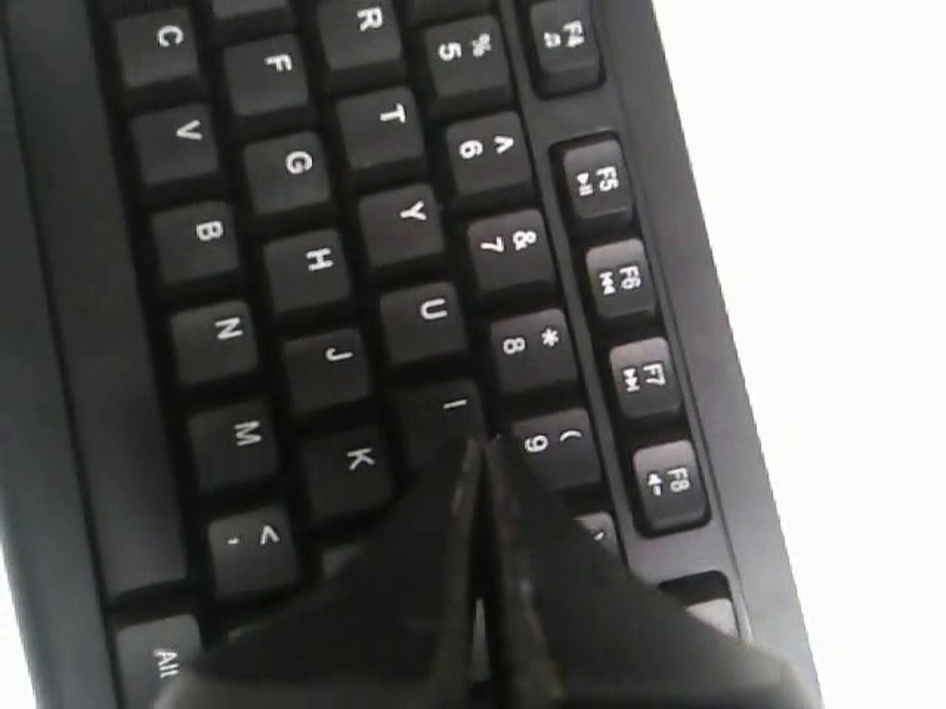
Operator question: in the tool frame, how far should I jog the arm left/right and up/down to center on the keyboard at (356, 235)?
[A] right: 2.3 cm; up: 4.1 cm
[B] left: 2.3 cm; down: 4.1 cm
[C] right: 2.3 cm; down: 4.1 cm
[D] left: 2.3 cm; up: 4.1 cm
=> D
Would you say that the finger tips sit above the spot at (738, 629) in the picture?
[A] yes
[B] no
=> A
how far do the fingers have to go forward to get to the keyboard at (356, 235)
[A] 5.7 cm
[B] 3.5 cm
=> B
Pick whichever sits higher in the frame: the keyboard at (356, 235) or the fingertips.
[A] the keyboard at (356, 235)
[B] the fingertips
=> A
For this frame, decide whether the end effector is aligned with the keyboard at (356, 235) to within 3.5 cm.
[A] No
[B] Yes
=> A
